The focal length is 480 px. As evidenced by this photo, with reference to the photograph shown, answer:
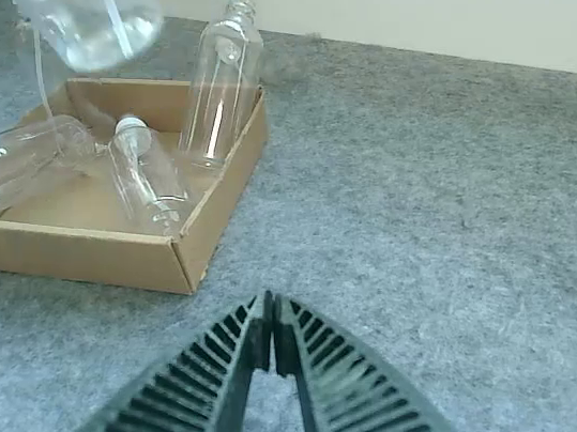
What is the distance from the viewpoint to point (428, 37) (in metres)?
0.419

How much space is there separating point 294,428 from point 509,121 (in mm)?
262

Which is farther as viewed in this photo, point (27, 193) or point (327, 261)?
point (27, 193)

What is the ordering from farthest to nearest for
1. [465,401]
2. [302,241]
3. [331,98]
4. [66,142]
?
[331,98] → [66,142] → [302,241] → [465,401]

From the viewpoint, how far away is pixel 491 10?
381mm

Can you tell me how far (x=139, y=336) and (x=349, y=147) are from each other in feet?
0.607

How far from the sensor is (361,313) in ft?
0.769

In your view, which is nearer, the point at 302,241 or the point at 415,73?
the point at 302,241

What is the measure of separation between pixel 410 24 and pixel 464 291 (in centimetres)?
27.5

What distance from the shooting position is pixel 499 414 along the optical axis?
7.60 inches

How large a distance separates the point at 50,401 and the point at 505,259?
0.228 metres

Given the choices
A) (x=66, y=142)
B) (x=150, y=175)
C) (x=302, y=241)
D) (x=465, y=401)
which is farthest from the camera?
(x=66, y=142)

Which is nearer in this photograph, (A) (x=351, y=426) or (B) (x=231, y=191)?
(A) (x=351, y=426)

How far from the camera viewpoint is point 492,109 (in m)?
0.354

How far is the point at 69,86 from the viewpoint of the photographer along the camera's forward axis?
1.195 ft

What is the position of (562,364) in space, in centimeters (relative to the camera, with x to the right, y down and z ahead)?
(11.9, 6.4, 20.6)

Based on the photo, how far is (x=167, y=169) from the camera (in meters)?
0.307

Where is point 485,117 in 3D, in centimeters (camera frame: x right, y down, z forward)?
(14.4, -7.3, 34.8)

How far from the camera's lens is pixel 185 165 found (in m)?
0.325

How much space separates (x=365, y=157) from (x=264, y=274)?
11.7 cm

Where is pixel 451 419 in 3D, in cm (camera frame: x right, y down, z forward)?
(6.6, 8.2, 19.4)

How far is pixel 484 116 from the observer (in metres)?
0.349

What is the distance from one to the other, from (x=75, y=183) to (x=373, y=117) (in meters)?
0.214
